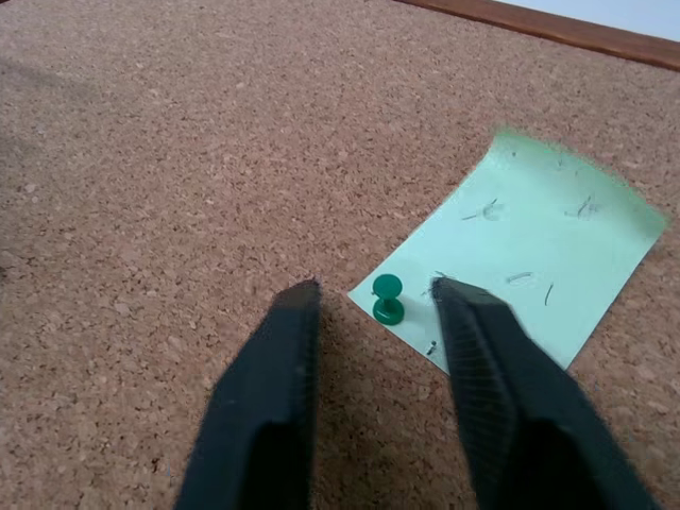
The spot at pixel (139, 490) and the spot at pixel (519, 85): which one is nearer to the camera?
spot at pixel (139, 490)
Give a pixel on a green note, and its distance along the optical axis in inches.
(523, 241), 4.5 in
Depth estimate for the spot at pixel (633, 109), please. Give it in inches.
5.7
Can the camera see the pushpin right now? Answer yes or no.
yes
